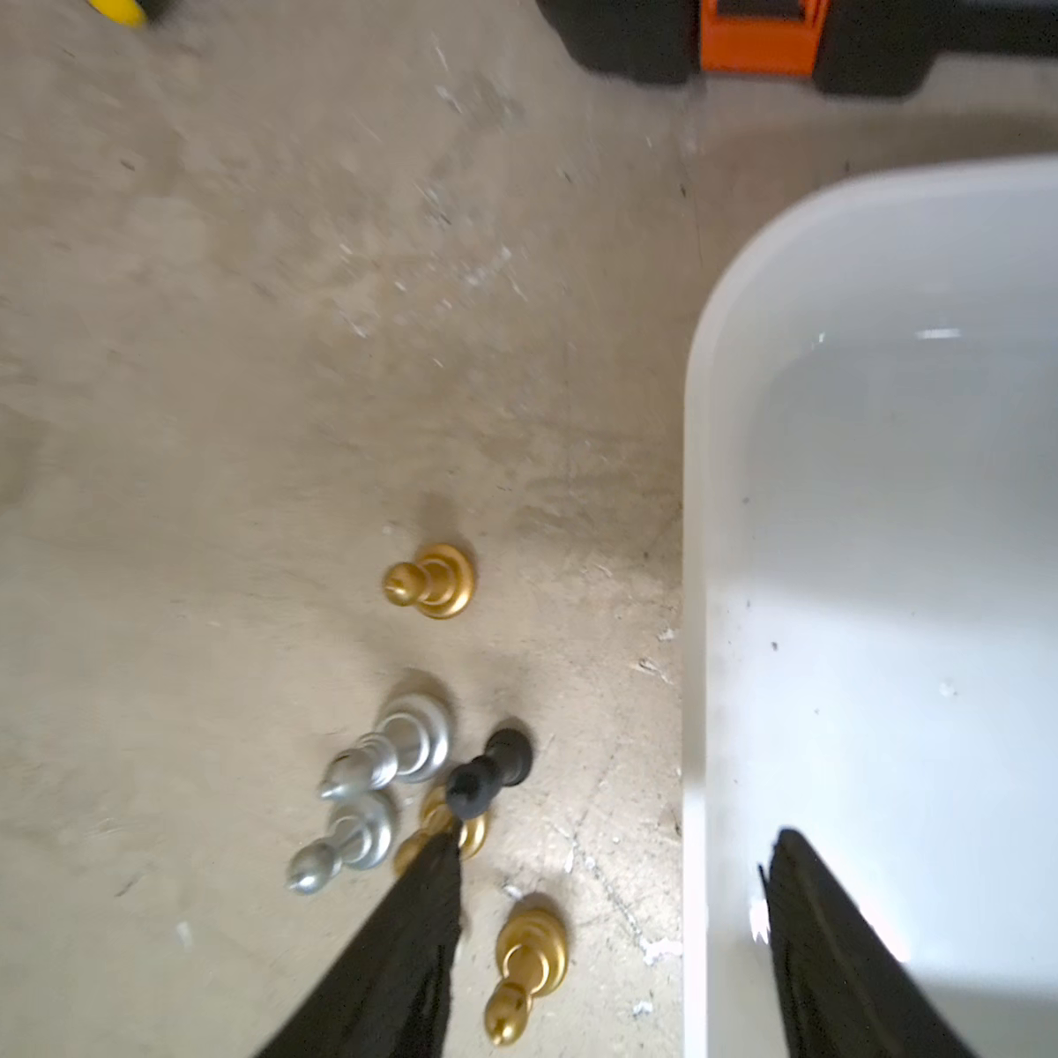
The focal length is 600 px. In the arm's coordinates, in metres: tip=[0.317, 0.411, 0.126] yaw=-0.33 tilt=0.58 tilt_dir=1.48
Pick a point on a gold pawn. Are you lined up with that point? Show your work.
Gold pawn: at (429, 582)
Spot straight below the gripper: (662, 716)
Gap right in the picture ≈ -0.072 m
Gap up in the picture ≈ 0.042 m
Picture right, in the arm's axes = (cos(yaw), sin(yaw)) = (cos(-0.33), sin(-0.33)) = (0.946, -0.324)
Picture up, in the arm's axes = (-sin(yaw), cos(yaw)) = (0.324, 0.946)
Move = gap right · picture right + gap up · picture up = -0.072 · (0.946, -0.324) + 0.042 · (0.324, 0.946) = (-0.055, 0.063) m
Goal = tip + move = (0.317, 0.411) + (-0.055, 0.063) = (0.262, 0.474) m
Distance to move = √((-0.055)² + 0.063²) = 0.084 m
Lined up (within 0.02 m)? 0.084 ≥ 0.02, so no
